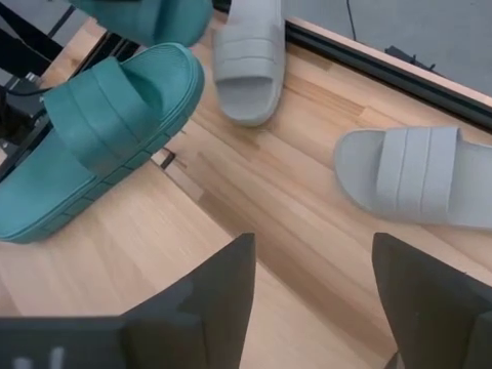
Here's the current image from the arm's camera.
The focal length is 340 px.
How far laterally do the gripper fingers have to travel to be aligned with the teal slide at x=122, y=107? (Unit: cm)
left: 14.8

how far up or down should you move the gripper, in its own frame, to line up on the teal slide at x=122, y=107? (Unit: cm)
up: 2.1

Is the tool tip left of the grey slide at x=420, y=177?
yes

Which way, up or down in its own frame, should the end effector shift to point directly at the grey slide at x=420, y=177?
down

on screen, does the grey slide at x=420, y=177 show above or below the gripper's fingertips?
above

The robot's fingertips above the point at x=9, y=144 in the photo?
no

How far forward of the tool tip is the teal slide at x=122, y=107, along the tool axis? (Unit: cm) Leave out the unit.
18.8

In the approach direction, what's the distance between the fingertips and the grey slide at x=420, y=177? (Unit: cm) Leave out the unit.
21.6

